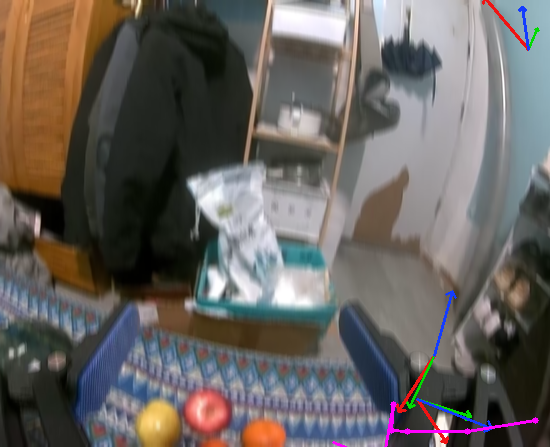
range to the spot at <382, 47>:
1.259 metres
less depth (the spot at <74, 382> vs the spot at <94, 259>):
the spot at <74, 382>
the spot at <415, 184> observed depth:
1.626 metres
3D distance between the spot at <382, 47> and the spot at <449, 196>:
1.028 metres
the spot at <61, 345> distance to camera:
0.345 metres
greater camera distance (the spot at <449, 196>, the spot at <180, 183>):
the spot at <449, 196>
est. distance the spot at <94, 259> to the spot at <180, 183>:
0.505 metres
